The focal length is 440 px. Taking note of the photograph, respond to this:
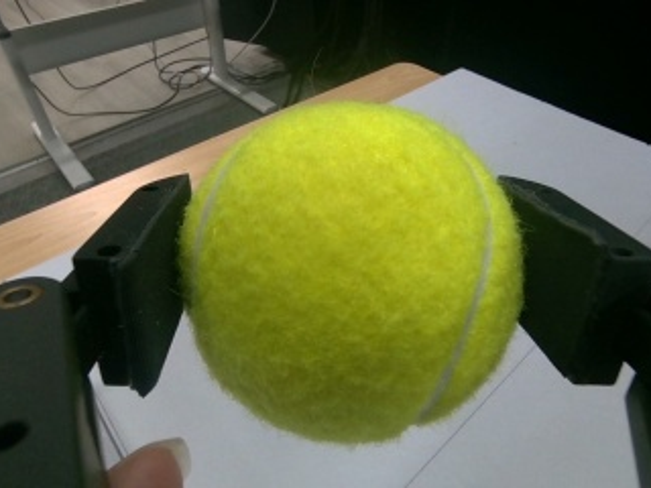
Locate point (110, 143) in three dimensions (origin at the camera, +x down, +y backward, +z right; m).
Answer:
(-0.410, -1.768, -0.875)

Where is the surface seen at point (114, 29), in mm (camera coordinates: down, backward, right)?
(-823, -1660, -808)

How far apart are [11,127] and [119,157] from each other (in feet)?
1.988

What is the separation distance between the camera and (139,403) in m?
0.266

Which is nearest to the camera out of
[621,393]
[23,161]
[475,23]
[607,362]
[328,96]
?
[607,362]

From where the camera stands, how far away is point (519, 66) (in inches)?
51.69

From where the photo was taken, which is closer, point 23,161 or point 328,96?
point 328,96

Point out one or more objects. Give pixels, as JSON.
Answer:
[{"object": "ball", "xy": [350, 269]}]

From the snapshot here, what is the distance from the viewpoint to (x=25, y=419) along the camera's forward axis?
50 millimetres

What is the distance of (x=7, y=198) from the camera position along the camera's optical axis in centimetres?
152.8

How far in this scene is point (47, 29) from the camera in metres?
1.500

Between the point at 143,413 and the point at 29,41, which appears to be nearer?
the point at 143,413

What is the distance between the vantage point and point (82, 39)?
1.601 meters

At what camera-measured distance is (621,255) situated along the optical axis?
7.6cm

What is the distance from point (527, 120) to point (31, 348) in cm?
57.8

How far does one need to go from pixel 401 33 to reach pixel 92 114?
136.9cm

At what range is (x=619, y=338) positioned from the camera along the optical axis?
80mm

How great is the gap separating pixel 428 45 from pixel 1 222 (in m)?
1.567
